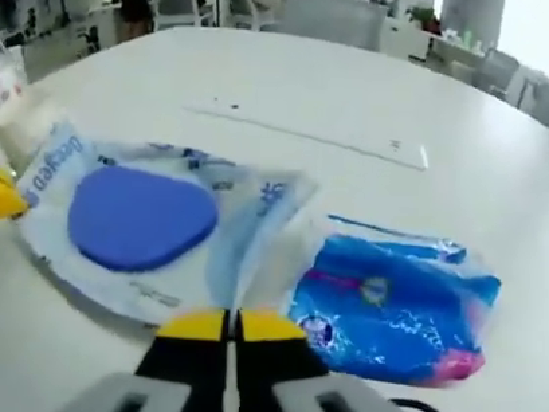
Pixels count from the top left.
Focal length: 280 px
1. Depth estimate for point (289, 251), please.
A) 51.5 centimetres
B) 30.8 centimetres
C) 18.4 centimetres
C
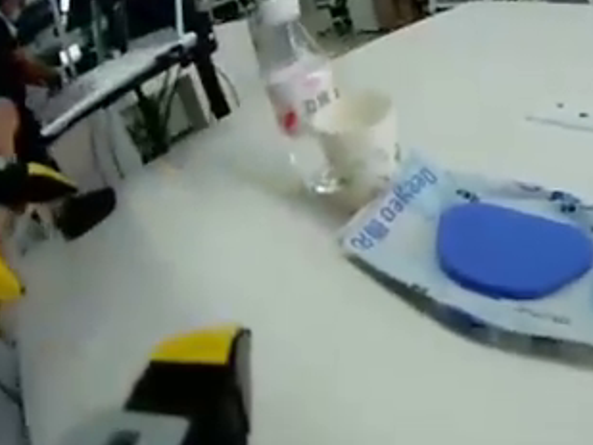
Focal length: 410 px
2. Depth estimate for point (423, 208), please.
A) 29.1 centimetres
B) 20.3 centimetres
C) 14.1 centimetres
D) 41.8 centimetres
A
